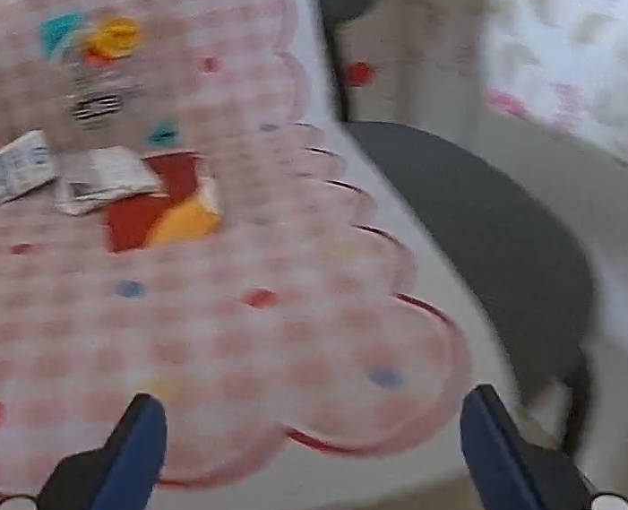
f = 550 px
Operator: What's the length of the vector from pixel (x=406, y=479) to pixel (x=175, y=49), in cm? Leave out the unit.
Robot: 41.4
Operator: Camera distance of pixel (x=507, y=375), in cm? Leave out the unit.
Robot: 23.6
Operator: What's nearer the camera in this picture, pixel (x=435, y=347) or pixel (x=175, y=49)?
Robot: pixel (x=435, y=347)
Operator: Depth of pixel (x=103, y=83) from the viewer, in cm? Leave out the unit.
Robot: 45.7
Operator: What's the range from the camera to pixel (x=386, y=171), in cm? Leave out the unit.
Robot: 39.7
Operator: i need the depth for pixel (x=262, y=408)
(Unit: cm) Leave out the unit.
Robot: 22.6
